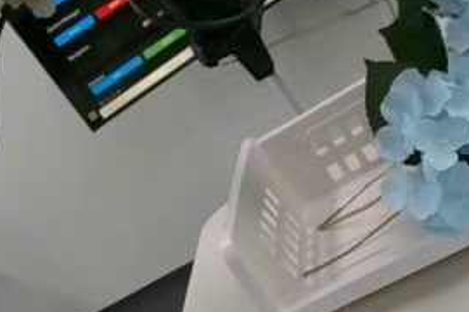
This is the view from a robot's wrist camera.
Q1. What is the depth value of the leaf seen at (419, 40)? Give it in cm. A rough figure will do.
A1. Maybe 59 cm.

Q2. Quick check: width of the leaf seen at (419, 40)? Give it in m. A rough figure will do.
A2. About 0.04 m across.

